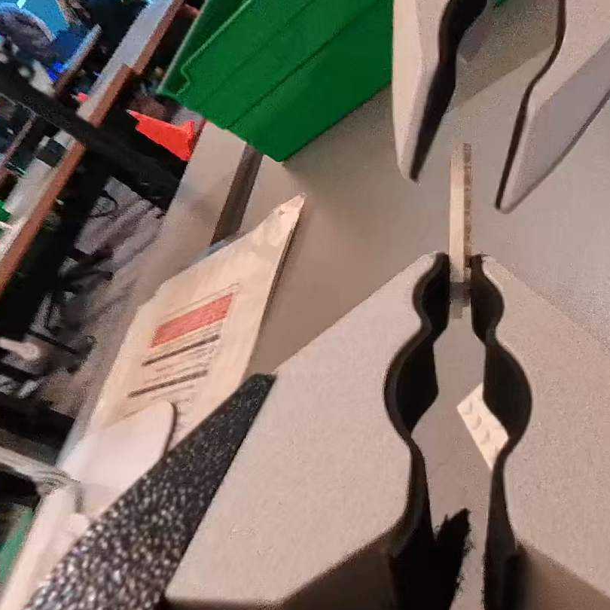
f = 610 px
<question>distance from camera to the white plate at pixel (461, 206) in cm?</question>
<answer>roughly 14.1 cm</answer>
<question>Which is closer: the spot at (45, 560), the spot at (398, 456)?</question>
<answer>the spot at (398, 456)</answer>
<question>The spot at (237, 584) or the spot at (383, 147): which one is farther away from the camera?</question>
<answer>the spot at (383, 147)</answer>
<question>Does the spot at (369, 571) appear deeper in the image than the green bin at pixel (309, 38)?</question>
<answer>no</answer>
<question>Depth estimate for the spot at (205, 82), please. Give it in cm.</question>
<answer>roughly 47.3 cm</answer>
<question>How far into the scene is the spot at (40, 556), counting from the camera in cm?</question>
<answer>roughly 46.1 cm</answer>
